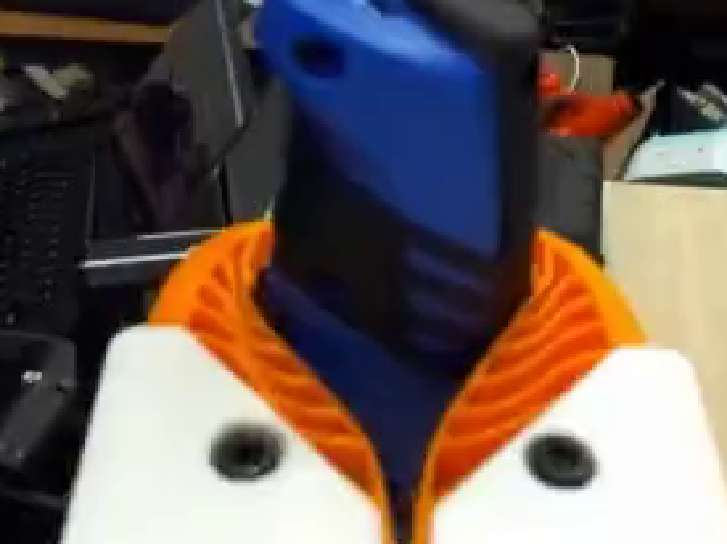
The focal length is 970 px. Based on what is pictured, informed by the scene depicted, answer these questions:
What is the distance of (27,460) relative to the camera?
1.217 ft

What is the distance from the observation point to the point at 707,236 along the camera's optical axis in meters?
0.827

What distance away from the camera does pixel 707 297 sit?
0.759 m

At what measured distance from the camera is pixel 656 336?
0.723 metres

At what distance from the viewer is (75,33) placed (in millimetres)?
1479

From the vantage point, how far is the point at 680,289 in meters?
0.769

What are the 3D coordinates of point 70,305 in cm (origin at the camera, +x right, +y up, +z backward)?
(-22.4, -2.5, -74.6)

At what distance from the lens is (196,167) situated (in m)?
0.749

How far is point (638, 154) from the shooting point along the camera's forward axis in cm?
101.9

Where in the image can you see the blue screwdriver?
(400, 172)

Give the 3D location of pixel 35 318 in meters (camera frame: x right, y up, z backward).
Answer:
(-0.247, -0.034, -0.737)
